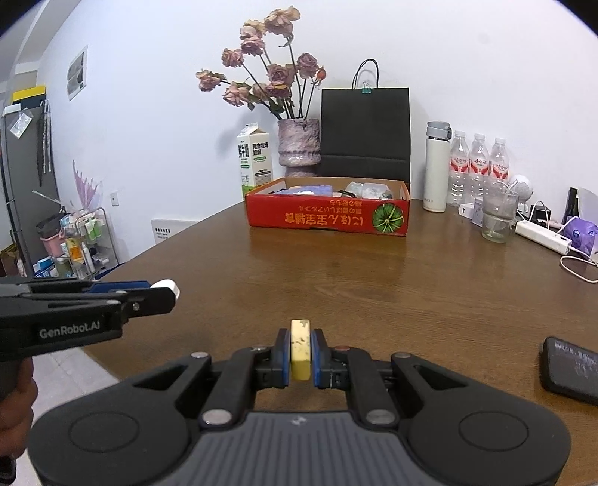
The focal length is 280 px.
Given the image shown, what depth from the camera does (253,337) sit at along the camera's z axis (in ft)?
0.917

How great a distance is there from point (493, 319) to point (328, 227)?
0.349 meters

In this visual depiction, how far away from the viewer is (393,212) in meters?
0.481

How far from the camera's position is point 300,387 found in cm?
21.8

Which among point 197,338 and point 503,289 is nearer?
point 197,338

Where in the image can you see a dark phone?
(570, 368)

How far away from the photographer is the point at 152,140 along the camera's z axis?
110.2 centimetres

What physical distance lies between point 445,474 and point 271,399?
193mm

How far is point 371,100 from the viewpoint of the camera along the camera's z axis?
0.627m

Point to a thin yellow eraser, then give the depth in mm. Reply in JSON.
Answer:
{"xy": [300, 351], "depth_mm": 115}

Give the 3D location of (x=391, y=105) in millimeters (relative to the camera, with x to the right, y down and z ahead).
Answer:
(237, -428, 607)

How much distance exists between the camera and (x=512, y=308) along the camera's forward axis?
0.281 metres

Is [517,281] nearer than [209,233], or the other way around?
[517,281]

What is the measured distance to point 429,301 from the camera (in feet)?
1.030

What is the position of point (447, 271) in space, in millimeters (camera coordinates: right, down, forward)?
(220, 4, 375)

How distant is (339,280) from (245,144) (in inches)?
21.60

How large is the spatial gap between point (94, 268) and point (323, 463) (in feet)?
6.660

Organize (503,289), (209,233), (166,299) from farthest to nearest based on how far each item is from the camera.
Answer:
(209,233), (503,289), (166,299)

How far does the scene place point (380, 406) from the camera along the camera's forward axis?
6.0cm
